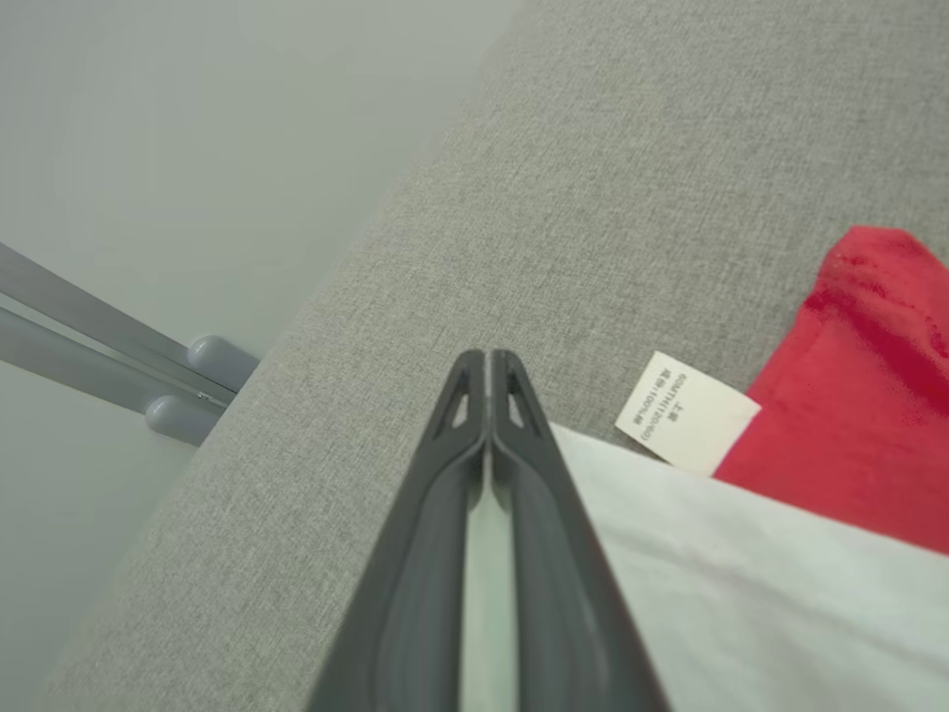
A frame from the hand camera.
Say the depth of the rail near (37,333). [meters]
0.389 meters
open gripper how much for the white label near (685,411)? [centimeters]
3.1 centimeters
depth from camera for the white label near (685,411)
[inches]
5.4 inches
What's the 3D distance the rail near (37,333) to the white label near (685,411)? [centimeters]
49.2 centimeters
